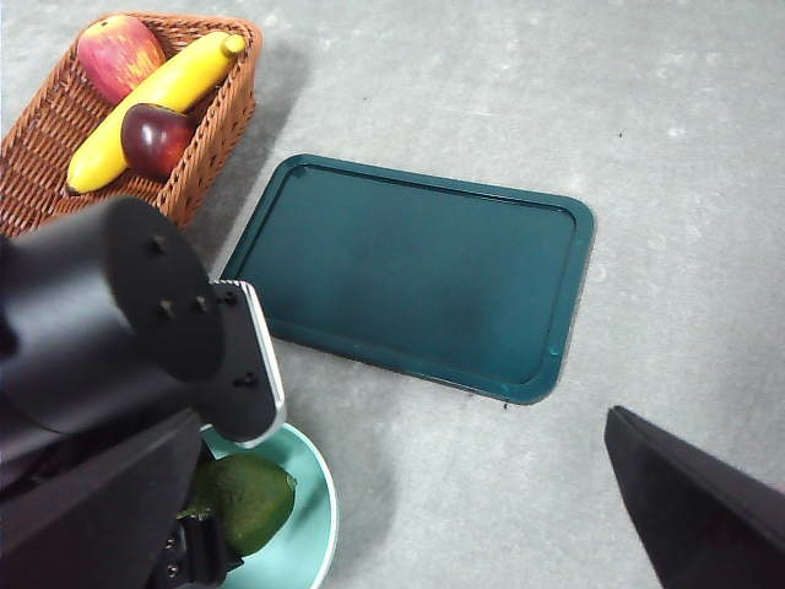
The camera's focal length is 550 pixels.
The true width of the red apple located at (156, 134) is 52 mm.
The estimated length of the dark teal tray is 267 mm.
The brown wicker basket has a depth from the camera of 507 mm.
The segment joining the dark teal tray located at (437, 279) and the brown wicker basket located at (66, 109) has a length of 380 mm.
